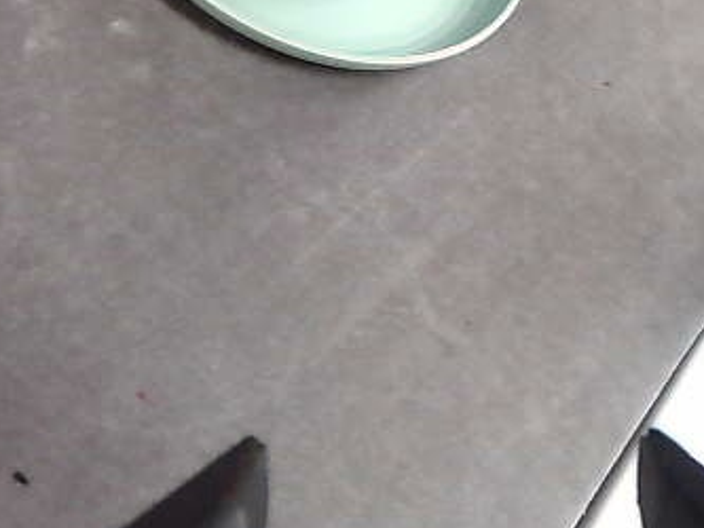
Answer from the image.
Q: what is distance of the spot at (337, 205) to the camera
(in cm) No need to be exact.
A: 39 cm
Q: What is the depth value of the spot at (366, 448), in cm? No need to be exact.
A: 35 cm
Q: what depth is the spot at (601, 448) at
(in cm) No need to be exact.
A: 38 cm
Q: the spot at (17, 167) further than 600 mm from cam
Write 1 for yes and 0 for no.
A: 0
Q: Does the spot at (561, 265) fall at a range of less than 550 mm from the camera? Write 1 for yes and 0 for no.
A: 1
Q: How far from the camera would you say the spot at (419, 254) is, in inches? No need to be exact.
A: 15 in
